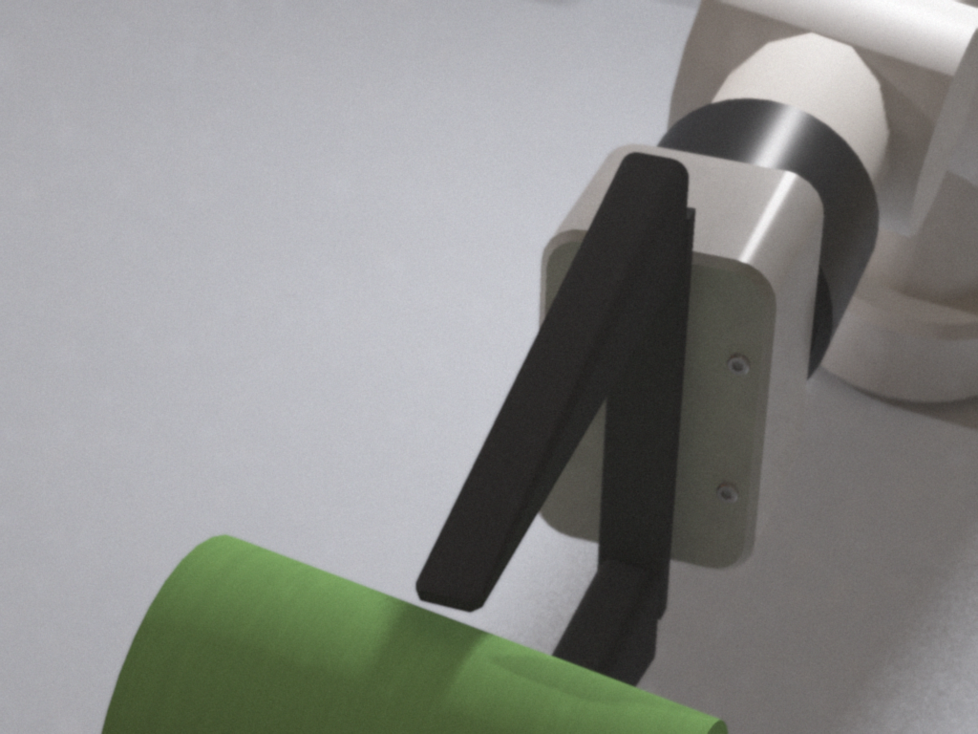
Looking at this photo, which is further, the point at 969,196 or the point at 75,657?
the point at 969,196

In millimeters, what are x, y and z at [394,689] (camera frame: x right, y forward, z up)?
(-16, 455, -55)

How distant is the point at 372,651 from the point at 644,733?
0.05m

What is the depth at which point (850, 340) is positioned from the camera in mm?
929

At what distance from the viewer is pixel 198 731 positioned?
45.3 cm

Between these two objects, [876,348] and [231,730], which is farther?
[876,348]

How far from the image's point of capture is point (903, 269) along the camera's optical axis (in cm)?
92.4

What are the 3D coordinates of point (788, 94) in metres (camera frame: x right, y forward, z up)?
(0.075, 0.664, 0.068)

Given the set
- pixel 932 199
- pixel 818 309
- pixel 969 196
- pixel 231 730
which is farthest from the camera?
pixel 969 196

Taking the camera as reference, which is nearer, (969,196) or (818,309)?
(818,309)

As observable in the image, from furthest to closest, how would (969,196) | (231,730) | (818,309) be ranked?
(969,196) > (818,309) > (231,730)

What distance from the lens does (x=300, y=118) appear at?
1.03 m

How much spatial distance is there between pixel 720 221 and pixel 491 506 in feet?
0.41

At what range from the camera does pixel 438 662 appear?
1.511 ft

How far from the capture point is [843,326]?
0.93 meters

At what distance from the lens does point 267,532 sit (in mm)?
836

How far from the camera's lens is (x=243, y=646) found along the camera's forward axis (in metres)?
0.46

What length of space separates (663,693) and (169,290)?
0.24m

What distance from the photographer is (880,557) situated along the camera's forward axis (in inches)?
34.15

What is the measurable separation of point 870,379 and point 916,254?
4.8 centimetres

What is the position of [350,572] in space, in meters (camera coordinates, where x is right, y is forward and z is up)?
(-0.043, 0.827, -0.064)

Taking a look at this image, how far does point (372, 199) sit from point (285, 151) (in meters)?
0.04
